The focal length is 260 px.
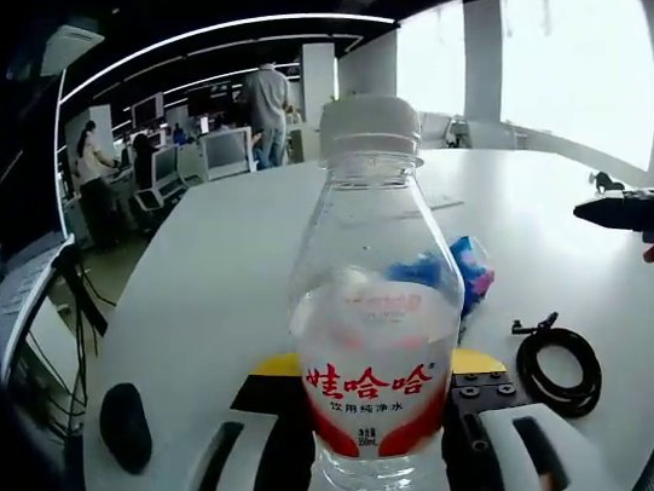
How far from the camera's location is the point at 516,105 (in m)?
1.80

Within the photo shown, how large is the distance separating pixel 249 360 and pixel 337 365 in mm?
211

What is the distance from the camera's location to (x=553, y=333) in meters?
0.18

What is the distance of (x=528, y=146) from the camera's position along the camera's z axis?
1.78 meters

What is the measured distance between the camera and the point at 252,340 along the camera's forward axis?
260mm

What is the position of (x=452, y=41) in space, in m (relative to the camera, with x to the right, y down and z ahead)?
(1.517, -2.737, 2.275)

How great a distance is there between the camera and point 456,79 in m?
2.51

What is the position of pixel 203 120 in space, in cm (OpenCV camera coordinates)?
(-162.6, -154.4, 269.5)

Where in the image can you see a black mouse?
(126, 426)

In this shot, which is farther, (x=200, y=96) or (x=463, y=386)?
(x=200, y=96)

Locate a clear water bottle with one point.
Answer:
(375, 311)

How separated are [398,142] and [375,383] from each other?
67mm

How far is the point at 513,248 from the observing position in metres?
0.34

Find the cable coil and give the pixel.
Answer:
(559,370)

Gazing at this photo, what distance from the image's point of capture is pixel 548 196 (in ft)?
1.74

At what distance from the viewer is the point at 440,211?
48.8cm

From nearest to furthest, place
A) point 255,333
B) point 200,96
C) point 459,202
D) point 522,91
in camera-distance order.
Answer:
point 255,333 < point 459,202 < point 522,91 < point 200,96

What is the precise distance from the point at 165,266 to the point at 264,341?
0.29m

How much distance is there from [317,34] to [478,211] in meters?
5.39

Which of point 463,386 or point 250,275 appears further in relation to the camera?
point 250,275
